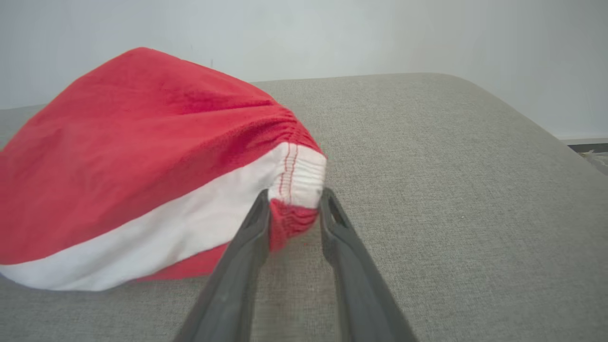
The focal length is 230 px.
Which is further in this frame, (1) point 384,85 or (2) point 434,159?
(1) point 384,85

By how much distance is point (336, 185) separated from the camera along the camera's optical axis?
0.629 feet

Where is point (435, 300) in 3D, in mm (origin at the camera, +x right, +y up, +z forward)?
(75, -65, 132)

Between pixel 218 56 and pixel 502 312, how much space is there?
608 millimetres

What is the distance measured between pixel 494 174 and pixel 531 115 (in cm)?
62.9

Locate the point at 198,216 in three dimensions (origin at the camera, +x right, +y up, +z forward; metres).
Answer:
(-0.060, -0.015, 0.130)

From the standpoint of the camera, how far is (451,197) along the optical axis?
180 millimetres

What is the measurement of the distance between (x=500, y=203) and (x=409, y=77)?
0.932 feet

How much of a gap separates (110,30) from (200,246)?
1.980 feet

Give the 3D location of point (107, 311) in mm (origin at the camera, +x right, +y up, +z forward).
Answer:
(-120, -74, 135)

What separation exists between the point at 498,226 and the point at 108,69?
31.0 cm

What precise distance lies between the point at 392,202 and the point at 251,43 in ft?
1.597

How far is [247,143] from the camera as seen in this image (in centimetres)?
12.3

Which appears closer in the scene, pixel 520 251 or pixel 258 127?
pixel 258 127

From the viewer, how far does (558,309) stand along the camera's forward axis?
0.122 metres

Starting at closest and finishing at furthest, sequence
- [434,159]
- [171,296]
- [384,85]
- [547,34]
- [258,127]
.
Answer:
[258,127] → [171,296] → [434,159] → [384,85] → [547,34]

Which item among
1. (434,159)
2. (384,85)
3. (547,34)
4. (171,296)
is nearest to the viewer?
(171,296)

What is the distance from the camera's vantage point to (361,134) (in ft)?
0.787

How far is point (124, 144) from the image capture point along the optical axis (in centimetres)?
14.1

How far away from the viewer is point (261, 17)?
46.4 centimetres

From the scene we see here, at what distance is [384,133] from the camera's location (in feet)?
0.794

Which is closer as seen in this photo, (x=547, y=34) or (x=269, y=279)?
(x=269, y=279)

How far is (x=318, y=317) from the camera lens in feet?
0.429
